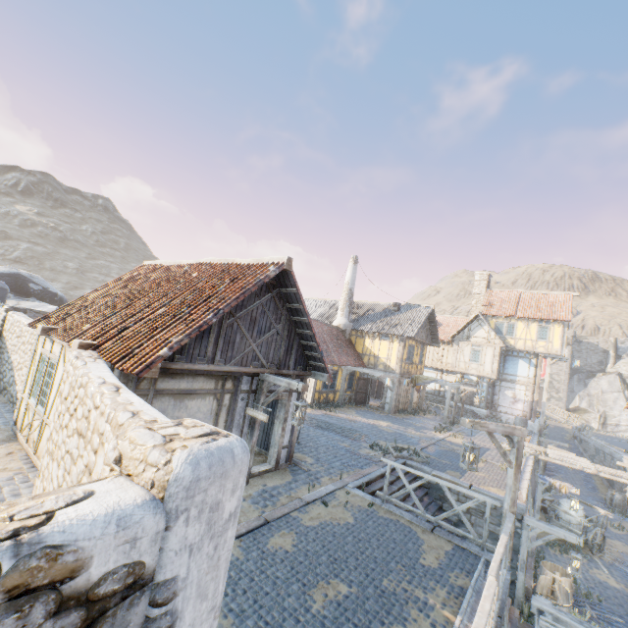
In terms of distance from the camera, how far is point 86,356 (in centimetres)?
586

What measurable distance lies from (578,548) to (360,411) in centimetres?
1245

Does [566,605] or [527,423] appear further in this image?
[527,423]

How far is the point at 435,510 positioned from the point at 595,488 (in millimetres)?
22975

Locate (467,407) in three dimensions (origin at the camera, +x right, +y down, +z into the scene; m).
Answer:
(14.59, 8.90, 29.83)

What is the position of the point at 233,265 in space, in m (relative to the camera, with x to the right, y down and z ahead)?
(-2.31, -1.38, 8.95)

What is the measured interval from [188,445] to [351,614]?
199 inches

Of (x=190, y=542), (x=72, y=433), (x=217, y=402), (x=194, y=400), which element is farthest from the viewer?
(x=217, y=402)

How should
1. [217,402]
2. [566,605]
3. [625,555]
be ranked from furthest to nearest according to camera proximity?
[625,555] → [566,605] → [217,402]

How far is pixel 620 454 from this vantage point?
77.6 feet

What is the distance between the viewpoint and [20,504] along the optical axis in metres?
1.48

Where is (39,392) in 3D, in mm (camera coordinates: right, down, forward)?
(-7213, 2052, 8258)

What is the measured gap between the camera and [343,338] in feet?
84.5

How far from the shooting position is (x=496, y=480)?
12.7 meters

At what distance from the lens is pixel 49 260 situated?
199ft

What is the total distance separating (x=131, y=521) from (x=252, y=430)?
7.24 metres

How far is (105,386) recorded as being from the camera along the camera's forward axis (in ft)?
14.1

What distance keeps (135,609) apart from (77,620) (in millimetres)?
295

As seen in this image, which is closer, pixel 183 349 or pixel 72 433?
pixel 72 433

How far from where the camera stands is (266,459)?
34.0ft

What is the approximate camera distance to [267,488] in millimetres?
8445

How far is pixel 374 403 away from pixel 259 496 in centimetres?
2017

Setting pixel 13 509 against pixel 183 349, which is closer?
pixel 13 509
